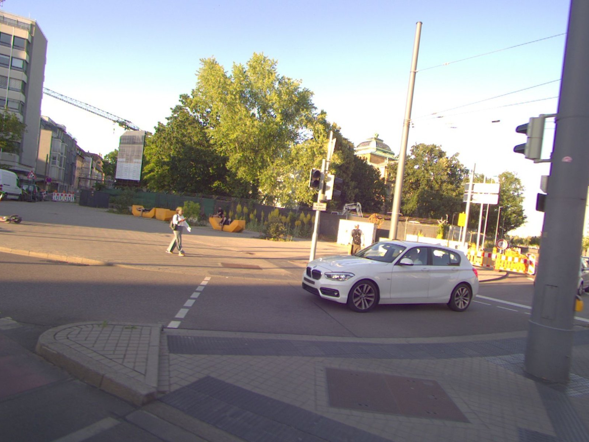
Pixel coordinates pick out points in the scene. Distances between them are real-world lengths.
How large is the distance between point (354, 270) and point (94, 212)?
34324mm

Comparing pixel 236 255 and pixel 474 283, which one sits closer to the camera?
pixel 474 283

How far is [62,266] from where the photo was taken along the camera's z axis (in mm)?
9087

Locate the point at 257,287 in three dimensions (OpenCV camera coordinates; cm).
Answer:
(-89, 154, 876)

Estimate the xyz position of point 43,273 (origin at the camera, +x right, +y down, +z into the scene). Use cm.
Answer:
(-518, 105, 784)

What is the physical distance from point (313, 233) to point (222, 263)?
1797 cm

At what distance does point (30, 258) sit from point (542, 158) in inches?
441

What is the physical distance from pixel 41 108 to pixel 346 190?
59402 millimetres

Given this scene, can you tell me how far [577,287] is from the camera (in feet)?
13.7

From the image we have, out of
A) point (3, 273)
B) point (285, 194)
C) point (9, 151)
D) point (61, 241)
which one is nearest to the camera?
point (3, 273)

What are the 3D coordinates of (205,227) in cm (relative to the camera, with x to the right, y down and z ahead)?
(-739, 49, 3102)

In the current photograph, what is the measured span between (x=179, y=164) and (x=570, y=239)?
2049 inches

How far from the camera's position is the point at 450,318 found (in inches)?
288

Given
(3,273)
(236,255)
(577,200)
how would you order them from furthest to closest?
(236,255) > (3,273) > (577,200)

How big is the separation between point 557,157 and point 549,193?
440 mm

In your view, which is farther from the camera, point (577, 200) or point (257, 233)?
point (257, 233)

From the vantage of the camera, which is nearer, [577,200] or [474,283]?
[577,200]

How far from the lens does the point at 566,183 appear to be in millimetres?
4266

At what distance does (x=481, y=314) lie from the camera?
8.07 meters

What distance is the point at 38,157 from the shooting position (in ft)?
266

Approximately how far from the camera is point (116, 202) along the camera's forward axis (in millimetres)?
43093

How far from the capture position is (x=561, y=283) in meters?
4.22

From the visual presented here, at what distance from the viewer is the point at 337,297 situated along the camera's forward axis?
6974 millimetres
